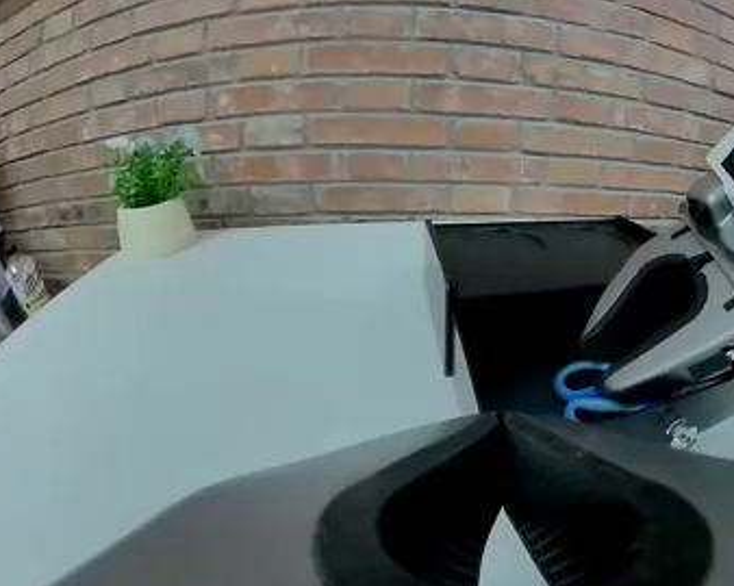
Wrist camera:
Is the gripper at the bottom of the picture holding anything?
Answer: Nothing that can be seen
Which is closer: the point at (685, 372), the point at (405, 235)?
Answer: the point at (685, 372)
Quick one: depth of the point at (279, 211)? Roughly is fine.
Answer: 639 millimetres
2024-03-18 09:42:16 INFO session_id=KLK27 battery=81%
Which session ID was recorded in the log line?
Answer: The session ID recorded was KLK27.
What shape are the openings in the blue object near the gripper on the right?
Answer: Rounded loops
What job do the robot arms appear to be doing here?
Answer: Handling scissors at a black box
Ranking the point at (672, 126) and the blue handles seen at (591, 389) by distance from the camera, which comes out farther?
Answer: the point at (672, 126)
